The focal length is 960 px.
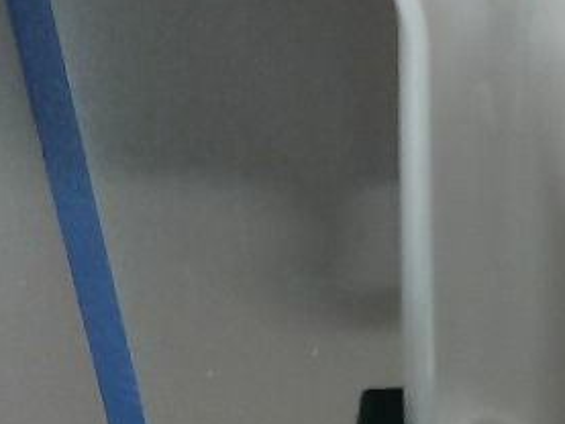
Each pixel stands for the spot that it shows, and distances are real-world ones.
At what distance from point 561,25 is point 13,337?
6.48 inches

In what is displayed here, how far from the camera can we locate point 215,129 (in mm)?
225

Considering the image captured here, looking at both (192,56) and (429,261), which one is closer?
(429,261)

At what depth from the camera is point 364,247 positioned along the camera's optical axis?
23.0cm

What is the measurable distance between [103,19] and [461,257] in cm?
10.6

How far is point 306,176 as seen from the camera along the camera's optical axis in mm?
225

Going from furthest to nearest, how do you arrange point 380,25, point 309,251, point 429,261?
point 309,251, point 380,25, point 429,261

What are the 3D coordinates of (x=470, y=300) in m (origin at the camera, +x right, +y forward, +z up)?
(0.031, 0.155, -0.015)

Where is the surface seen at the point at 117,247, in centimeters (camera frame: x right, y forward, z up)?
(-3.9, 23.9, -0.9)

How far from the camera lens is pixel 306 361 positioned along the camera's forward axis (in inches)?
9.58

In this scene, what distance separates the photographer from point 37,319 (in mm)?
249

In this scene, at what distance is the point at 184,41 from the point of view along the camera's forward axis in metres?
0.218

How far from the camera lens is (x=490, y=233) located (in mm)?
156

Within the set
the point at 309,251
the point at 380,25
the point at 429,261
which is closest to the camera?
the point at 429,261

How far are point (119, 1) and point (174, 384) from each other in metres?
0.097

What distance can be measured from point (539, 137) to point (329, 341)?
0.103m

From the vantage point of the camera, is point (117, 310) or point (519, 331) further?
point (117, 310)

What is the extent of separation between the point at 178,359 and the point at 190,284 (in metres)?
0.022

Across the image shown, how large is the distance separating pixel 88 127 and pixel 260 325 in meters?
0.062

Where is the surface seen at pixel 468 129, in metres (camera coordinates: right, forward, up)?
(0.030, 0.154, 0.014)

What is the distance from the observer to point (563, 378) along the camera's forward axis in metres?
0.150

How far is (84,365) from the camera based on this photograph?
25.3cm
